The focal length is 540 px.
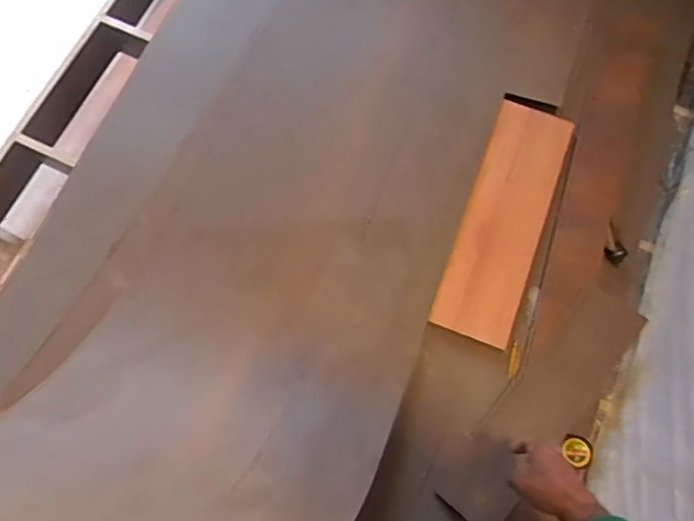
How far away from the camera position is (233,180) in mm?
1121

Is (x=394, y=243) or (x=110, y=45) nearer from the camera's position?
(x=394, y=243)

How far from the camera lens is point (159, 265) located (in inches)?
43.75

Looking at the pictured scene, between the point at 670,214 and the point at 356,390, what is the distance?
2.101 feet

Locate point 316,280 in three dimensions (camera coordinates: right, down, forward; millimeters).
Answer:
(-60, 40, 1054)

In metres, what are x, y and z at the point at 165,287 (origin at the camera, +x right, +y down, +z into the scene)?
(-0.372, 0.056, 1.100)

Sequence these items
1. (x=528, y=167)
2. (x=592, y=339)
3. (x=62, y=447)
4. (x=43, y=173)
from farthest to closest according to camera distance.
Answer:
(x=43, y=173) > (x=528, y=167) > (x=592, y=339) > (x=62, y=447)

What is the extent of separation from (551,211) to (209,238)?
70.6 centimetres

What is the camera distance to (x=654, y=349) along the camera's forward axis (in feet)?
3.200

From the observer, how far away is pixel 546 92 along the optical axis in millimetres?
1129

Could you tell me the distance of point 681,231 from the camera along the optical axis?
946mm

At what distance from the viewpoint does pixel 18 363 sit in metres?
1.071

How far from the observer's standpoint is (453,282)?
107.5 centimetres

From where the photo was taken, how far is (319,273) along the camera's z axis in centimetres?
105.5

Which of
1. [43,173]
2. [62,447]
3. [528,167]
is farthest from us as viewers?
[43,173]

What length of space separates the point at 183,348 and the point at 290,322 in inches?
8.88

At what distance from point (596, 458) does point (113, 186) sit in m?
1.083

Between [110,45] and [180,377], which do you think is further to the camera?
[110,45]

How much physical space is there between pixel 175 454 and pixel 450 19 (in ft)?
3.276

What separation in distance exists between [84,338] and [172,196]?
33.8cm

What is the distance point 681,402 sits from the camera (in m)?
0.897

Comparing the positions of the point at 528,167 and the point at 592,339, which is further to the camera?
the point at 528,167

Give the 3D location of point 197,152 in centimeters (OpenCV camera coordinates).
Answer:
(-31.8, -23.1, 114.4)
